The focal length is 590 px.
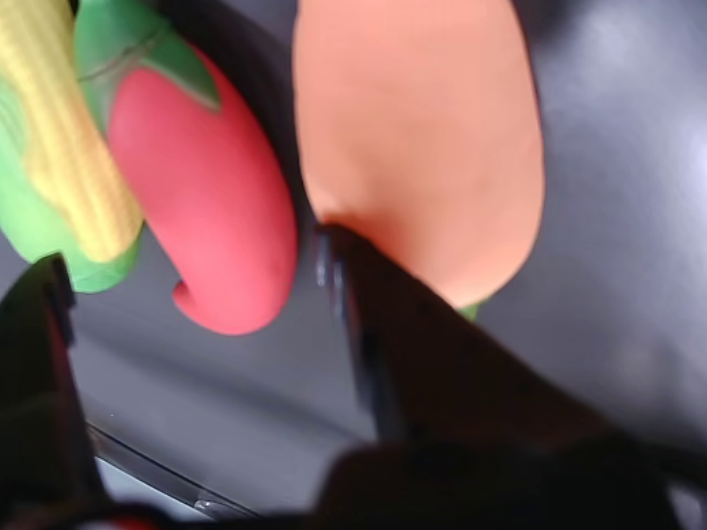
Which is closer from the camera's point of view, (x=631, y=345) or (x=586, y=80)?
(x=586, y=80)

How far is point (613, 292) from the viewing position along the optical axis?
0.152 m

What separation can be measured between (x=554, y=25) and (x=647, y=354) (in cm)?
11.4

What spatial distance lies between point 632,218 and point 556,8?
0.058m

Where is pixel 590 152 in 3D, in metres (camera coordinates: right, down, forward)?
(0.053, -0.026, 0.122)

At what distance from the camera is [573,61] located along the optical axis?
0.350ft

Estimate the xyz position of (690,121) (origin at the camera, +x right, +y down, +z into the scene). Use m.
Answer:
(0.073, -0.032, 0.107)

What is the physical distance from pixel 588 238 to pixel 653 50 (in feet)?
0.184

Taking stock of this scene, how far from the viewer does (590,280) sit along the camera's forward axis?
0.497 ft

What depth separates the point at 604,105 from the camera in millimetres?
112

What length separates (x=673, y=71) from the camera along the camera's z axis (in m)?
0.100

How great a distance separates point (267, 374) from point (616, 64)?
0.617 ft

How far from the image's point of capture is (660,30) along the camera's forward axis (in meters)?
0.095

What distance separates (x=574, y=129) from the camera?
0.119 m

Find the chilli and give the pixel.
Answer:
(199, 201)

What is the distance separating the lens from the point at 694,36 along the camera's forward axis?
92mm

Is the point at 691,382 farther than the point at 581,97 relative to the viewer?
Yes
